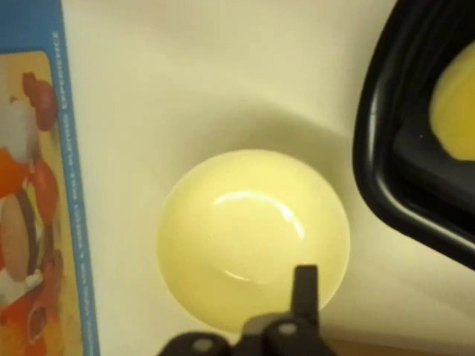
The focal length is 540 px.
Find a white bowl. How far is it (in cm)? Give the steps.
Pixel: (254, 221)
Opposite edges: (159, 265), (343, 208)
Apparent span = √((343 − 159)² + (265 − 208)²) = 193 px
Real span ≈ 8.7 cm
Depth = focal length × real span / apparent span = 540 × 8.7 / 193 = 24.3 cm
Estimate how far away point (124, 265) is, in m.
0.288
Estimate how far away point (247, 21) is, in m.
0.239
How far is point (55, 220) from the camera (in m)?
0.254
